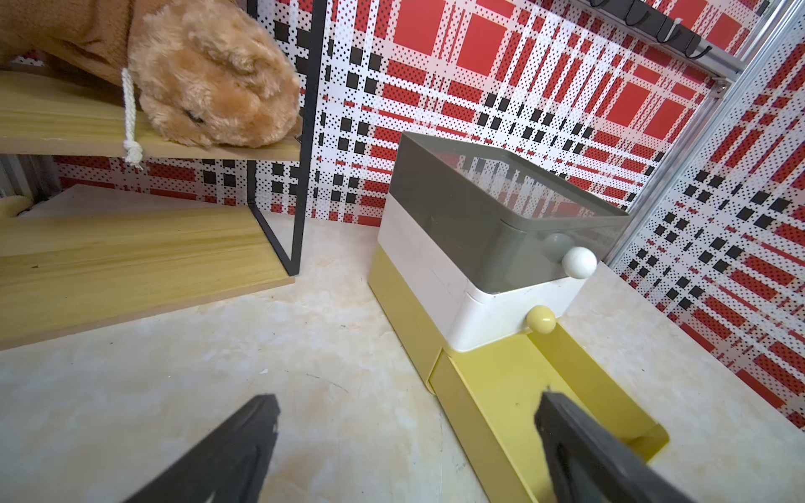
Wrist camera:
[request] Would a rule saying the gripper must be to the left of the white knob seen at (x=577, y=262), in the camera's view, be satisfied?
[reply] Yes.
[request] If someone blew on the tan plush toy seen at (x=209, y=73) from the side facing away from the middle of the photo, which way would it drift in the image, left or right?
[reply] Right.
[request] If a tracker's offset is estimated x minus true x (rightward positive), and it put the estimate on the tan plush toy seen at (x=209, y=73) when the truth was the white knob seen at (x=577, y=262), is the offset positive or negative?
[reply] Negative.
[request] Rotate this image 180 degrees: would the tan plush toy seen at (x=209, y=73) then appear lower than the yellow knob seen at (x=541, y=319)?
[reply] Yes.
